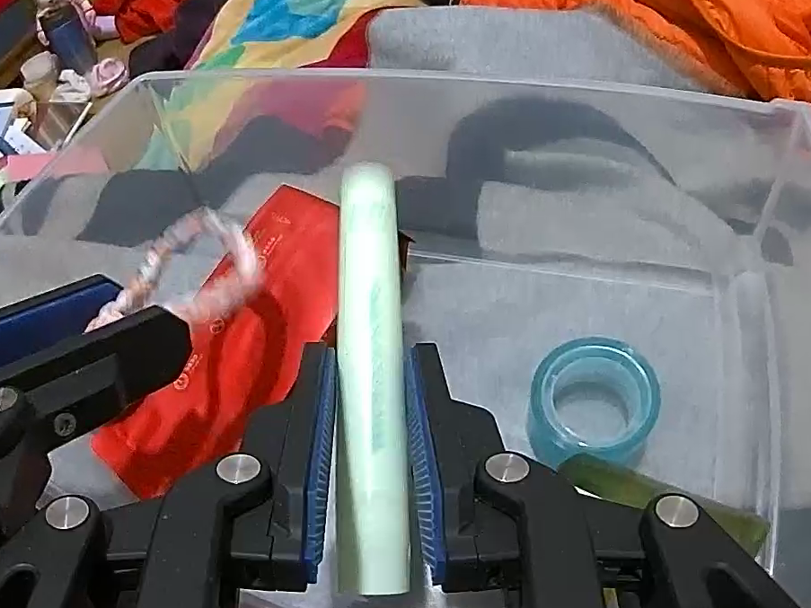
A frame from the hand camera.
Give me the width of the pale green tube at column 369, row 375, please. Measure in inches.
0.5

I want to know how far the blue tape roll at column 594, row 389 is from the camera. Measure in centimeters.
14.5

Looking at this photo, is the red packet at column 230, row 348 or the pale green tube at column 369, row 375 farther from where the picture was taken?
red packet

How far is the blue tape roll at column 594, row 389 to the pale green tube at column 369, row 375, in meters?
0.076

